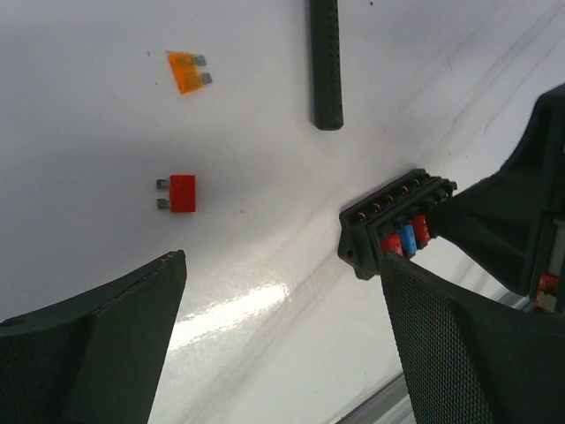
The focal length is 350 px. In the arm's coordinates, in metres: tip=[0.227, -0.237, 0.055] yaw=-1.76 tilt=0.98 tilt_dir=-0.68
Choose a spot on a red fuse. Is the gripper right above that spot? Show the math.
Red fuse: pixel (181, 202)
Going straight down, the gripper lands at: (220, 242)
Error right in the image ≈ -0.023 m
Error up in the image ≈ 0.022 m
Image right, in the arm's axes = (cos(yaw), sin(yaw)) = (cos(-1.76), sin(-1.76)) = (-0.188, -0.982)
Image up, in the arm's axes = (-sin(yaw), cos(yaw)) = (0.982, -0.188)
Move = error right * image right + error up * image up = -0.023 * (-0.188, -0.982) + 0.022 * (0.982, -0.188) = (0.026, 0.018) m
Goal = tip + move = (0.227, -0.237) + (0.026, 0.018) = (0.253, -0.219) m
Length of the move = sqrt(0.026^2 + 0.018^2) = 0.032 m
Lined up (within 0.02 m)? 0.032 >= 0.02, so no
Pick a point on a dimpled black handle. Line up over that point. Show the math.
Dimpled black handle: pixel (324, 28)
Going straight down, the gripper lands at: (220, 242)
Error right in the image ≈ 0.064 m
Error up in the image ≈ 0.127 m
Image right, in the arm's axes = (cos(yaw), sin(yaw)) = (cos(-1.76), sin(-1.76)) = (-0.188, -0.982)
Image up, in the arm's axes = (-sin(yaw), cos(yaw)) = (0.982, -0.188)
Move = error right * image right + error up * image up = 0.064 * (-0.188, -0.982) + 0.127 * (0.982, -0.188) = (0.113, -0.087) m
Goal = tip + move = (0.227, -0.237) + (0.113, -0.087) = (0.340, -0.324) m
Length of the move = sqrt(0.113^2 + (-0.087)^2) = 0.143 m
Lined up to begin with (within 0.02 m)? 0.143 >= 0.02, so no
